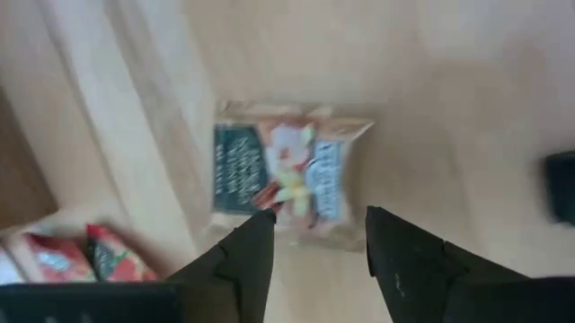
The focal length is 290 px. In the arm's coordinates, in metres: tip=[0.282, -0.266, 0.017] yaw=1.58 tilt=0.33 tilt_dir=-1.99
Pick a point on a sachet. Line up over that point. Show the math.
Sachet: pixel (289, 170)
Spot straight below the gripper: (323, 204)
Gap right in the image ≈ -0.016 m
Gap up in the image ≈ 0.013 m
Image right, in the arm's axes = (cos(yaw), sin(yaw)) = (cos(1.58), sin(1.58)) = (-0.009, 1.000)
Image up, in the arm's axes = (-sin(yaw), cos(yaw)) = (-1.000, -0.009)
Move = gap right * image right + gap up * image up = -0.016 * (-0.009, 1.000) + 0.013 * (-1.000, -0.009) = (-0.013, -0.016) m
Target = tip + move = (0.282, -0.266) + (-0.013, -0.016) = (0.269, -0.282) m
Length of the move = sqrt((-0.013)^2 + (-0.016)^2) = 0.021 m
Already lined up (within 0.02 m)? 0.021 >= 0.02, so no
